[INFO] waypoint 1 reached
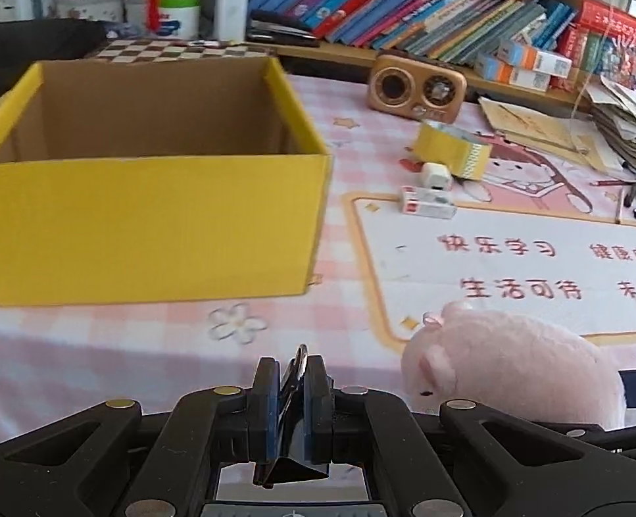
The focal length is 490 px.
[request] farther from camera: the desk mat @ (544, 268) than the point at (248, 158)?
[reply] Yep.
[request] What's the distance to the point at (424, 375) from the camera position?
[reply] 20.6cm.
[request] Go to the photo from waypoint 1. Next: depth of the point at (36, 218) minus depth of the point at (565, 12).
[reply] -54.3cm.
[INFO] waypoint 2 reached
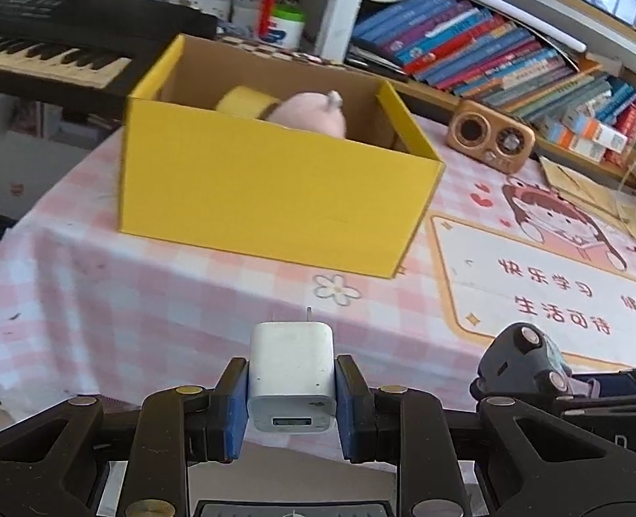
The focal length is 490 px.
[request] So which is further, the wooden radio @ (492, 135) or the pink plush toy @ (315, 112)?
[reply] The wooden radio.
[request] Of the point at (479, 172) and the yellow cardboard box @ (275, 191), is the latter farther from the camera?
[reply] Nope.
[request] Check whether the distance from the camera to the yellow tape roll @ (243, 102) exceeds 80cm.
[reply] Nope.
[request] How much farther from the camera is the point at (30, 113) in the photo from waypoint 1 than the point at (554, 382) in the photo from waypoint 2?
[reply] 19.3cm.
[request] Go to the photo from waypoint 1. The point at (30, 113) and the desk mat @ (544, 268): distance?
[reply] 51.6cm.
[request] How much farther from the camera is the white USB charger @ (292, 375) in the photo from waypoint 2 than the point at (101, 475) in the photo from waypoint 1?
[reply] 6.7cm.
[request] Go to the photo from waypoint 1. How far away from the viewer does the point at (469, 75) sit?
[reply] 82.8cm.
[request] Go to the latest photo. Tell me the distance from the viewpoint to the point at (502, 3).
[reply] 78.6cm.
